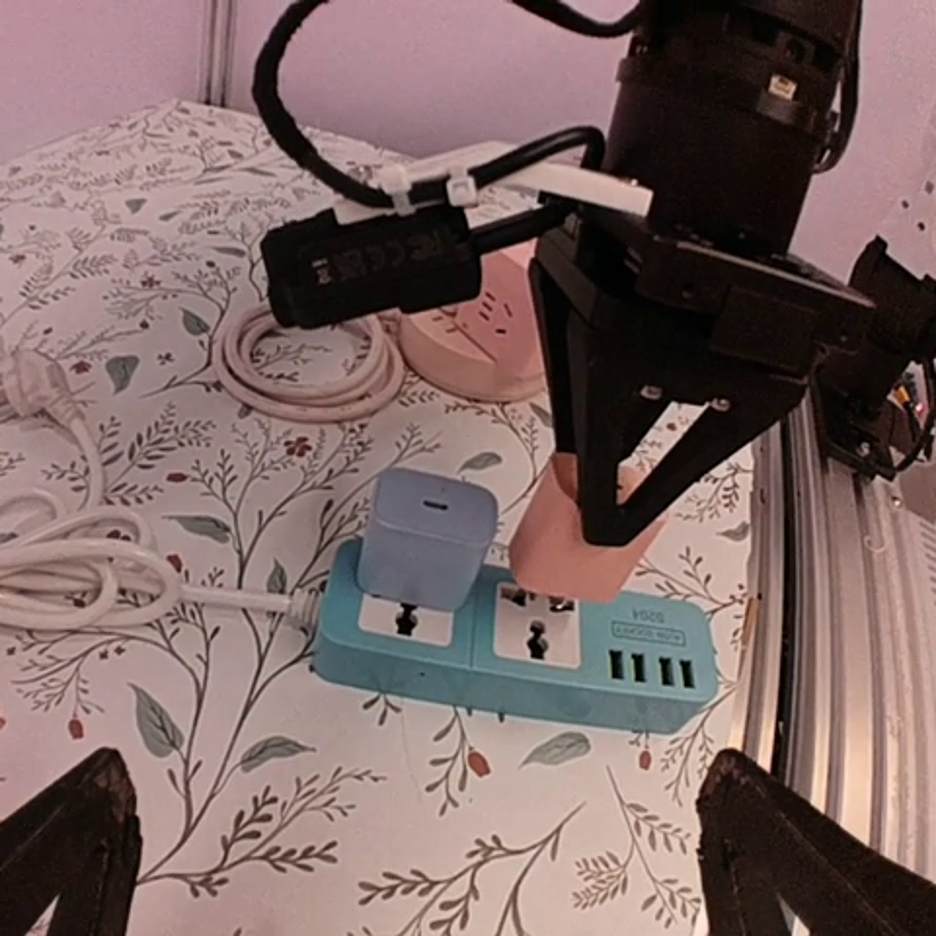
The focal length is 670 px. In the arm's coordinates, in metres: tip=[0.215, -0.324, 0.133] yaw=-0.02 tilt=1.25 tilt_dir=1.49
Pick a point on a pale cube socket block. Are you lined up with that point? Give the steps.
Pale cube socket block: pixel (552, 560)
Spot straight below the gripper: (340, 906)
Offset right in the image: about 0.057 m
Offset up in the image: about 0.102 m
Image right, in the arm's axes = (cos(yaw), sin(yaw)) = (cos(-0.02), sin(-0.02)) = (1.000, -0.020)
Image up, in the arm's axes = (-sin(yaw), cos(yaw)) = (0.020, 1.000)
Move = offset right * image right + offset up * image up = 0.057 * (1.000, -0.020) + 0.102 * (0.020, 1.000) = (0.059, 0.101) m
New position = tip + move = (0.215, -0.324) + (0.059, 0.101) = (0.274, -0.223) m
Length of the move = sqrt(0.059^2 + 0.101^2) = 0.117 m
Lined up (within 0.02 m)? 0.117 >= 0.02, so no
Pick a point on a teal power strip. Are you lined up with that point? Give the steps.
Teal power strip: pixel (626, 663)
Spot straight below the gripper: (340, 906)
Offset right in the image: about 0.100 m
Offset up in the image: about 0.087 m
Image right, in the arm's axes = (cos(yaw), sin(yaw)) = (cos(-0.02), sin(-0.02)) = (1.000, -0.020)
Image up, in the arm's axes = (-sin(yaw), cos(yaw)) = (0.020, 1.000)
Move = offset right * image right + offset up * image up = 0.100 * (1.000, -0.020) + 0.087 * (0.020, 1.000) = (0.102, 0.085) m
New position = tip + move = (0.215, -0.324) + (0.102, 0.085) = (0.317, -0.239) m
Length of the move = sqrt(0.102^2 + 0.085^2) = 0.133 m
Lined up (within 0.02 m)? 0.133 >= 0.02, so no
